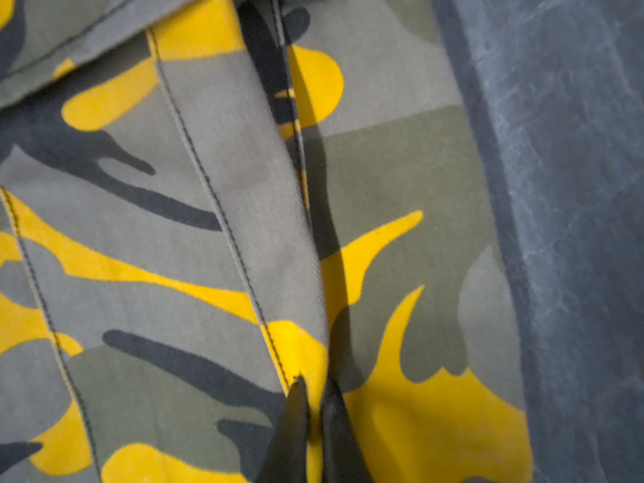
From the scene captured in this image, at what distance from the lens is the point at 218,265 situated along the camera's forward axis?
0.095 metres

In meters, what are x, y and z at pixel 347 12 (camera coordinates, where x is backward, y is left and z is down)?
(-0.089, -0.008, -0.066)

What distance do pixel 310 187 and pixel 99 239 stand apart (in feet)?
0.232

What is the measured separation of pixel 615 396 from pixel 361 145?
10.9cm

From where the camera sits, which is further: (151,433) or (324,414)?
(151,433)

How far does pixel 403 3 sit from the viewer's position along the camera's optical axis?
0.300 feet

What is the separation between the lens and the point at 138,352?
9.8cm

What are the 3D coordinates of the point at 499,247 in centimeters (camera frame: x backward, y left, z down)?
(-9.7, -5.6, 0.2)

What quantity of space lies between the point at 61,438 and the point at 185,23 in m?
0.135

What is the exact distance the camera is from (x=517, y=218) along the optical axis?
0.098 m

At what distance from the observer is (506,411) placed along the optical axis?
0.098 meters

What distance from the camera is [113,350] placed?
9.8cm

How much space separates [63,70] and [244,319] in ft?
0.293

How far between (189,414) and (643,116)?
0.555ft

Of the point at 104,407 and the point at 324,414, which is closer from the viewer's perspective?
the point at 324,414

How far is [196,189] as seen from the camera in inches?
3.57

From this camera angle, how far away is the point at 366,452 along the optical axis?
9.9cm

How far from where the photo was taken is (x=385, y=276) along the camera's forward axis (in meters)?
0.095

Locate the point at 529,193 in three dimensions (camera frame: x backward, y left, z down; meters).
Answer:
(-0.097, -0.066, -0.015)

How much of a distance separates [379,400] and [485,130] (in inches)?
3.45
